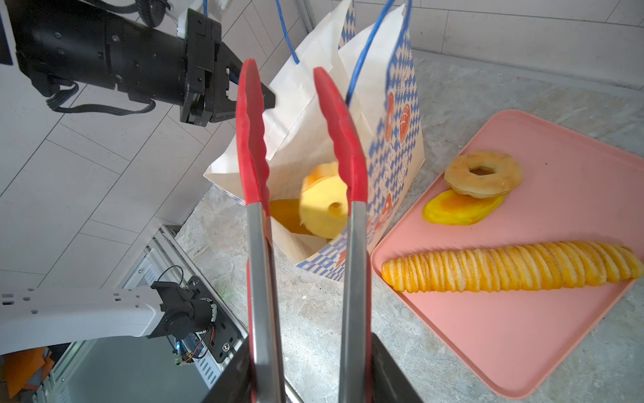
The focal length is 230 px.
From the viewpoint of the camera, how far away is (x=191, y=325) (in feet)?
1.454

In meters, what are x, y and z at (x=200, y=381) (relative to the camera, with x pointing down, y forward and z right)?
(0.328, 0.476, -0.234)

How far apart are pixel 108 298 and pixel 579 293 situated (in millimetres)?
674

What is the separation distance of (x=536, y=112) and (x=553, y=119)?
26mm

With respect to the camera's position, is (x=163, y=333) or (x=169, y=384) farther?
(x=169, y=384)

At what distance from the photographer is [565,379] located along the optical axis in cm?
29.8

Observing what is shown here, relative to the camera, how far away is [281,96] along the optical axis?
295 millimetres

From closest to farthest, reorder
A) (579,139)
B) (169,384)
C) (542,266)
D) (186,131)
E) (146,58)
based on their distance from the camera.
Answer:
(146,58)
(542,266)
(579,139)
(169,384)
(186,131)

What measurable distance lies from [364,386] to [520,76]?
1.992 feet

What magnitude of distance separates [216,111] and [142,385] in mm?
631

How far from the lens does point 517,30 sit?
41.3cm

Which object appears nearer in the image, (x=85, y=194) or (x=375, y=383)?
(x=375, y=383)

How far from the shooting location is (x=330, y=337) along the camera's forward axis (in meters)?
0.420

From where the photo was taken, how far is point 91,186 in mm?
516

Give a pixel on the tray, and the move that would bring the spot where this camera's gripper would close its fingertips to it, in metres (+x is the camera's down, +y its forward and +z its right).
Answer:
[557,331], offset (0.100, 0.216, 0.340)

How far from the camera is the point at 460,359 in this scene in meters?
0.331

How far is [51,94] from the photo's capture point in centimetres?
18.6

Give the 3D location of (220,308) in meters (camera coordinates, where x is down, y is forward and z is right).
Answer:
(0.199, 0.513, -0.207)
